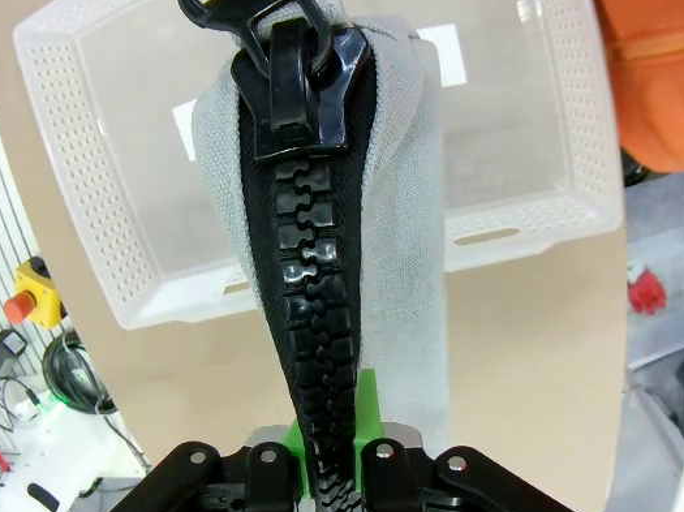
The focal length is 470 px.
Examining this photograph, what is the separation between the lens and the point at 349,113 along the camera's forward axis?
9.2 centimetres

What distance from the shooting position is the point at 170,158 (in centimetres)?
40.1

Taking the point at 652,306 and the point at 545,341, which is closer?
the point at 545,341

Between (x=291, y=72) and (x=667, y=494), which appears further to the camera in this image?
(x=667, y=494)

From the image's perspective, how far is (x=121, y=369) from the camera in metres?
0.497

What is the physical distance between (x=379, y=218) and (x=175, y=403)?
18.26 inches

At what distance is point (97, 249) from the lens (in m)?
0.370

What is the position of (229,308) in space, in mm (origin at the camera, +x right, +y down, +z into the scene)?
(-90, 42, 371)

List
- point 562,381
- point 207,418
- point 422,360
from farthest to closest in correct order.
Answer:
point 207,418
point 562,381
point 422,360

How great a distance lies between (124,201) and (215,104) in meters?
0.359

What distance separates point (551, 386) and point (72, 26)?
591 millimetres

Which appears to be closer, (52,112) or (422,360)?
(422,360)

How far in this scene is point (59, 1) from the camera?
0.284 metres

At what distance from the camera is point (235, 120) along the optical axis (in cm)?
9.8

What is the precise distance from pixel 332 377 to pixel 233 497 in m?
0.036

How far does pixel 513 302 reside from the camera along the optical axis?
427 millimetres

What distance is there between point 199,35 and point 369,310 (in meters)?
0.323

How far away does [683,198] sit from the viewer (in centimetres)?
122.5

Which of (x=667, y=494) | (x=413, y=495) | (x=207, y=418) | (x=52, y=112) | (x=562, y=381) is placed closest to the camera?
(x=413, y=495)

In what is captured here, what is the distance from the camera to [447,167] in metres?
0.384

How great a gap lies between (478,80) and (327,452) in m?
0.333

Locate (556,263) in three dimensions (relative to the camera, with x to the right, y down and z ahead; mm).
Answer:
(200, 7, 409)

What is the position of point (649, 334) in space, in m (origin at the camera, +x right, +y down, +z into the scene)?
(1.057, 0.263, 1.372)
